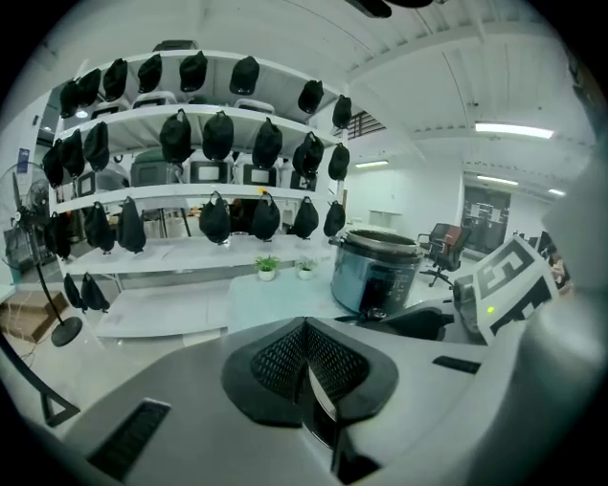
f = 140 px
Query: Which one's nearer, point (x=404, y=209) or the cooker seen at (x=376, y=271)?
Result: The cooker seen at (x=376, y=271), I think.
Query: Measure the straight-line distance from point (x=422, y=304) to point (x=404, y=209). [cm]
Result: About 448.7 centimeters, straight-line.
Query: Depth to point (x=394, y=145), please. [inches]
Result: Depth: 124.2 inches.
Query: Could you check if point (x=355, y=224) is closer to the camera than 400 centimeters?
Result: Yes.
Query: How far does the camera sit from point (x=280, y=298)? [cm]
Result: Around 43.3 centimeters.
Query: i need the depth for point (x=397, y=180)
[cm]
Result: Point (x=397, y=180) sits about 364.5 centimeters away.
